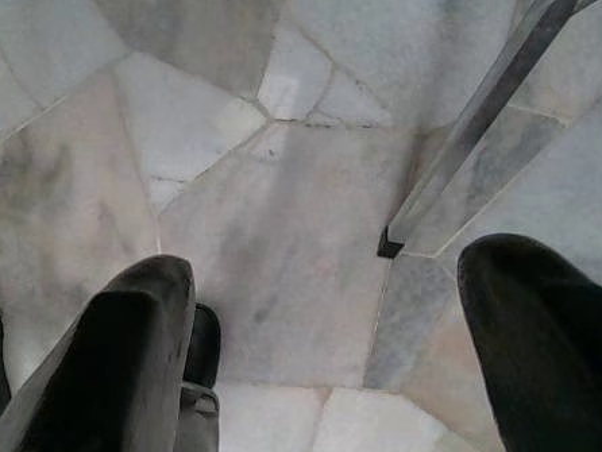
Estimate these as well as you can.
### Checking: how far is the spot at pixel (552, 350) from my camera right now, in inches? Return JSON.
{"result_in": 2.9}

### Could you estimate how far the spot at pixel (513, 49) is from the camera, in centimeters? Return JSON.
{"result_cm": 43.2}

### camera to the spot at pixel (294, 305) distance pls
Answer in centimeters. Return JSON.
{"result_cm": 66.0}

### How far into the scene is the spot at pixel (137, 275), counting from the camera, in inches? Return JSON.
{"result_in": 3.4}

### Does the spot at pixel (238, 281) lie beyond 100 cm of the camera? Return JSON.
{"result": false}

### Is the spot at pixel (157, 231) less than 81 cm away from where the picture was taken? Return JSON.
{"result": true}

